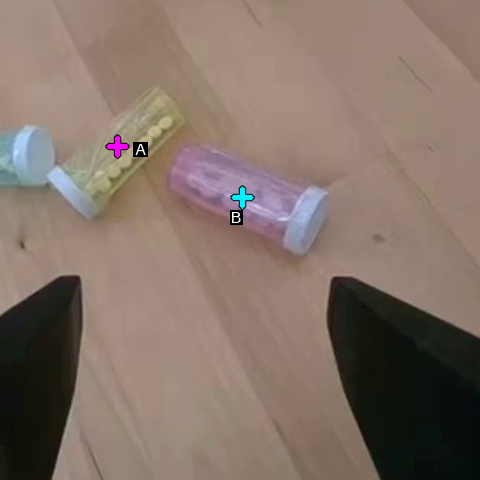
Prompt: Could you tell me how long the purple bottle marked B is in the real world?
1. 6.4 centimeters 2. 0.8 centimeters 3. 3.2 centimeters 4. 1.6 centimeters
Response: 1

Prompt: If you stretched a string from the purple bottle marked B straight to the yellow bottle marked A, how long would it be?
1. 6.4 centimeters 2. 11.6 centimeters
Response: 1

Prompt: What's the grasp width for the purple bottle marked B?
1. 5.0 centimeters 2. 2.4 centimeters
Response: 2

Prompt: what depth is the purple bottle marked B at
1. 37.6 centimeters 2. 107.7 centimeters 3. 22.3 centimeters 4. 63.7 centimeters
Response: 3

